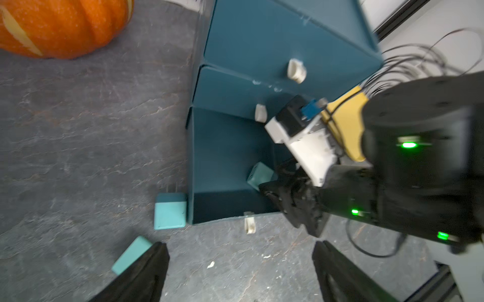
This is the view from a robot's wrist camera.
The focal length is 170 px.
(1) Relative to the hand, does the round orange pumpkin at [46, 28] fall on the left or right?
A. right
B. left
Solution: B.
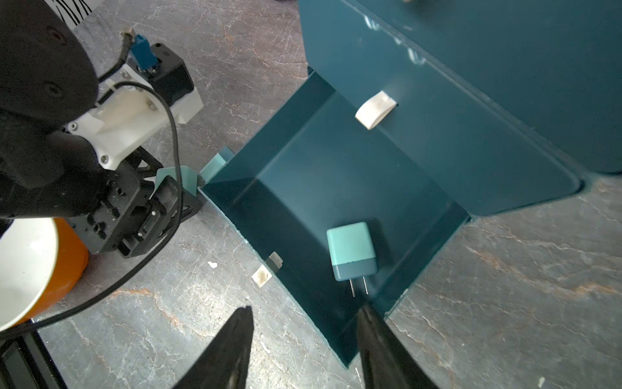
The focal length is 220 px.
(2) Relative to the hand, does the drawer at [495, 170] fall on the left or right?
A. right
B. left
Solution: A.
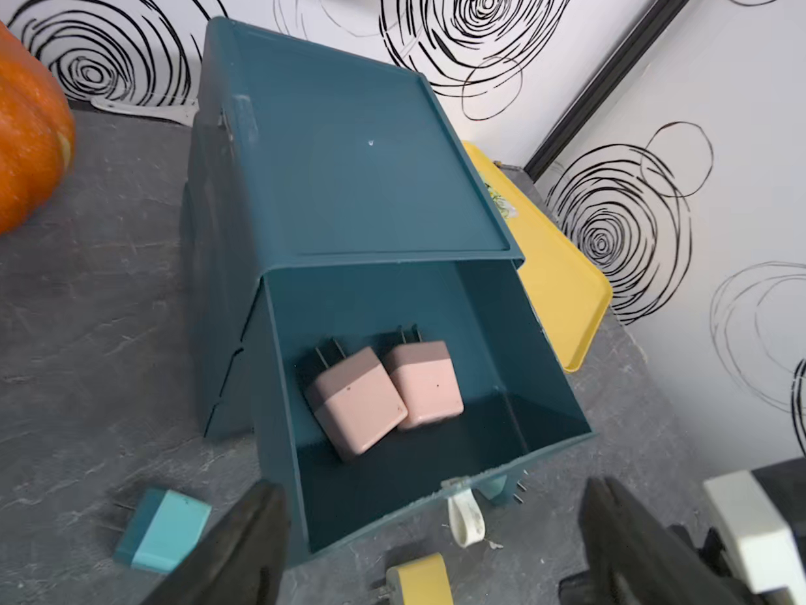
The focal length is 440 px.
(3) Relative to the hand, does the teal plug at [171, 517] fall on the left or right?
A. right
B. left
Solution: B.
